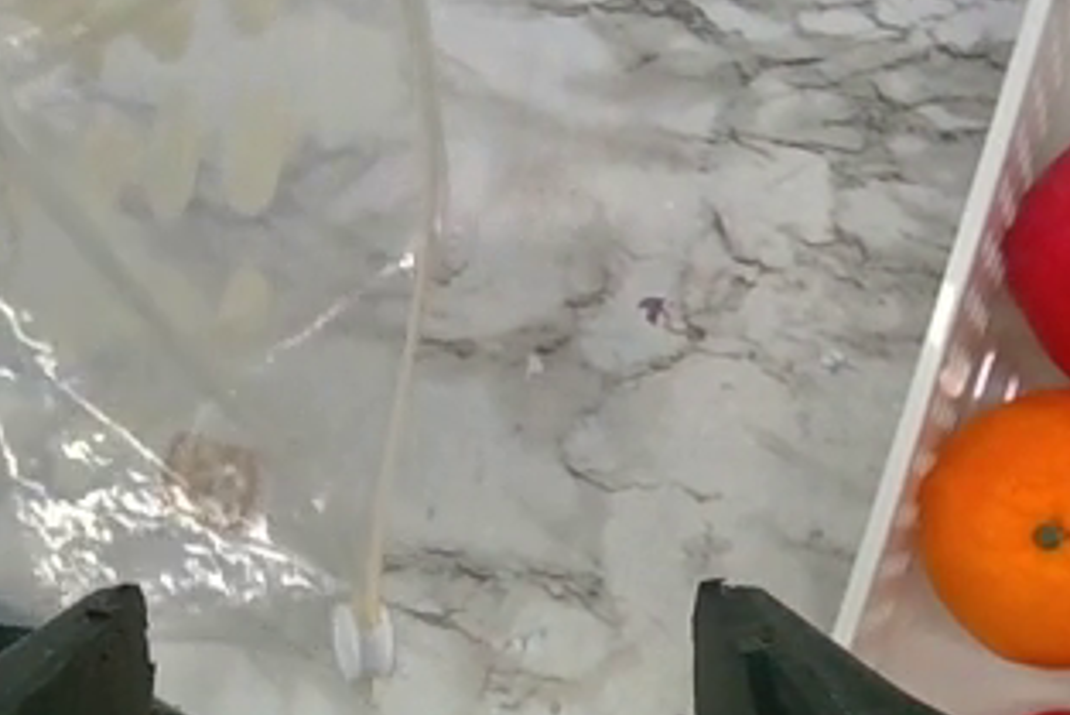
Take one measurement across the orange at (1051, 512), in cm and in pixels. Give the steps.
Physical span ≈ 7.3 cm
Endpoints: (1029, 665), (1069, 391)
Span in pixels = sqrt((1069 - 1029)^2 + (665 - 391)^2) = 277 px
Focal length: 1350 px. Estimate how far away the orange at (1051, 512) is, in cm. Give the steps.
Distance = focal length * physical span / span in pixels = 1350 * 7.3 / 277 = 35.6 cm
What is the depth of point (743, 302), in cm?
44.2
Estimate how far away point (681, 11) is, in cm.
45.5
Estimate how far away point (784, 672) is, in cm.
11.2
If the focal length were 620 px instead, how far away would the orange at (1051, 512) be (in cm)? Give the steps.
Distance = focal length * physical span / span in pixels = 620 * 7.3 / 277 = 16.3 cm
